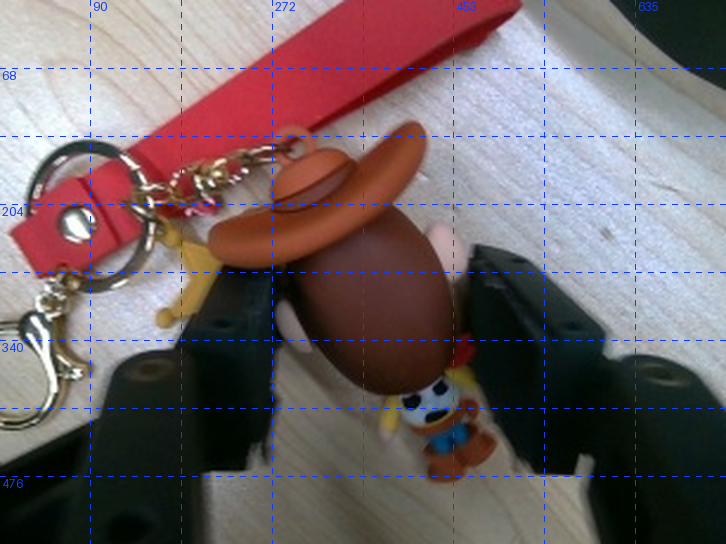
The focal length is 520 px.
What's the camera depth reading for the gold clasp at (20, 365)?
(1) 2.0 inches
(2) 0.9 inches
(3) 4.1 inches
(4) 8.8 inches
3
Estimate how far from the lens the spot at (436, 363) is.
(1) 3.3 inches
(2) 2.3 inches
1
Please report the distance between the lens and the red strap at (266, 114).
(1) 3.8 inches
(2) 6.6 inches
1
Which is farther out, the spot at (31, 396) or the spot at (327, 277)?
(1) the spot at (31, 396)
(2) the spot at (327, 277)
1
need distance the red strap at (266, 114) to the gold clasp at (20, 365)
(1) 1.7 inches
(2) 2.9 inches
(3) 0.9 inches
2
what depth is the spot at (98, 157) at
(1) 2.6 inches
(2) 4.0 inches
2
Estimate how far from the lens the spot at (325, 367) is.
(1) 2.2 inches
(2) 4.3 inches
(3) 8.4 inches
2
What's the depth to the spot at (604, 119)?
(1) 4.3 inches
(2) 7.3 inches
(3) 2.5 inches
1
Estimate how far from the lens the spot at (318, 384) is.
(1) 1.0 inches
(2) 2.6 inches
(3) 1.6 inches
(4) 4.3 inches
4
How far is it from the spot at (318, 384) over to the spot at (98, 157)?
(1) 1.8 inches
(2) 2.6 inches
2
